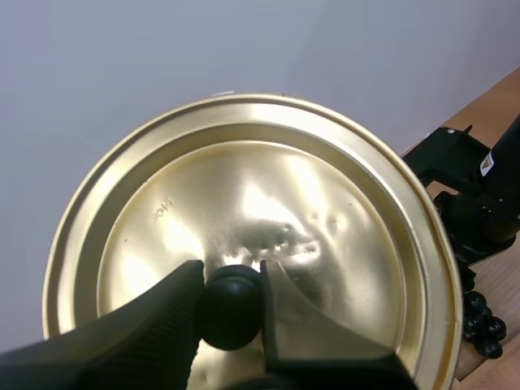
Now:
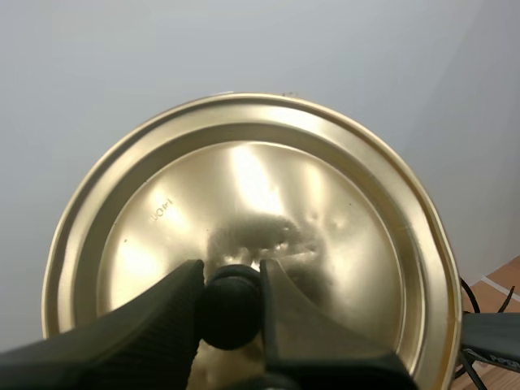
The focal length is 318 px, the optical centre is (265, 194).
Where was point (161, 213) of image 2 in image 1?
moved
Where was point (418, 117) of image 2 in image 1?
out of view
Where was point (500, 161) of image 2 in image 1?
out of view
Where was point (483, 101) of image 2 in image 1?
out of view
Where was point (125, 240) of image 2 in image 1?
moved
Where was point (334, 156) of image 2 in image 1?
moved
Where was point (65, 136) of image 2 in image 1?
out of view
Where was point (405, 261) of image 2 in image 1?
moved
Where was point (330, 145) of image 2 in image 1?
moved
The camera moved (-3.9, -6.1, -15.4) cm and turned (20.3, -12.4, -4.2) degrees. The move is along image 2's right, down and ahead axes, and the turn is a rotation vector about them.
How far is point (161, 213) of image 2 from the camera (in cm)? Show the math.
In image 1: it moved, so can't triangulate
Estimated depth ~ 14.6 cm
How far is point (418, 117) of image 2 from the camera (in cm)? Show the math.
In image 1: out of view, so can't triangulate
Estimated depth ~ 51.2 cm
